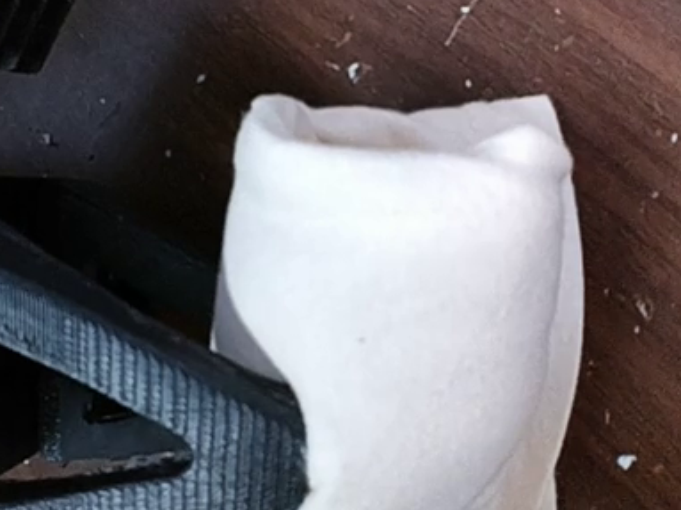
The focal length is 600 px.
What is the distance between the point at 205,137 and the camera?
5.42 inches

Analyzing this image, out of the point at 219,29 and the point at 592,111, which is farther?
the point at 219,29

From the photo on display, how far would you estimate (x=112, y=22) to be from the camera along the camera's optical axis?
0.152 metres

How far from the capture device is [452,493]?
0.075m

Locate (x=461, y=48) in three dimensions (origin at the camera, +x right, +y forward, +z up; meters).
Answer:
(0.024, 0.111, 0.040)

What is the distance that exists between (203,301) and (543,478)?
7.5 cm

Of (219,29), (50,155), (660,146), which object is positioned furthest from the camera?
(50,155)

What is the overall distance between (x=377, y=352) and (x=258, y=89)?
3.14 inches

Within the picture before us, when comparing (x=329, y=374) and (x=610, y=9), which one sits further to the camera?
(x=610, y=9)

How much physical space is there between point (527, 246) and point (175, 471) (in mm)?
55

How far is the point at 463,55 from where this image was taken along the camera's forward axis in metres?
0.112

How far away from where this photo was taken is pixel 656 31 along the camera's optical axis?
95 millimetres

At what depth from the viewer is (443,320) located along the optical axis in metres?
0.072

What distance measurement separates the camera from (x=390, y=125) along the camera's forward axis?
0.279ft

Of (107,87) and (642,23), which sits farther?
(107,87)

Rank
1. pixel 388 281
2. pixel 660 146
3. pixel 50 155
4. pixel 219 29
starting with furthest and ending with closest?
pixel 50 155 > pixel 219 29 > pixel 660 146 > pixel 388 281

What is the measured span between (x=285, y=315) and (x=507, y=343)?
28 millimetres

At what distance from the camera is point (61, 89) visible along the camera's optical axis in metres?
0.161

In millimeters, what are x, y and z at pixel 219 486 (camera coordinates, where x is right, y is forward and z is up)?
(-16, 75, -31)

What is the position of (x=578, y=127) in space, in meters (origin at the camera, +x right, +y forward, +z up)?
(0.043, 0.102, 0.023)

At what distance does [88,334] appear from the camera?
72mm

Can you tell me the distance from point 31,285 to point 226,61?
82mm

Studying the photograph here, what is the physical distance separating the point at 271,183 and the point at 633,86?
0.228 ft
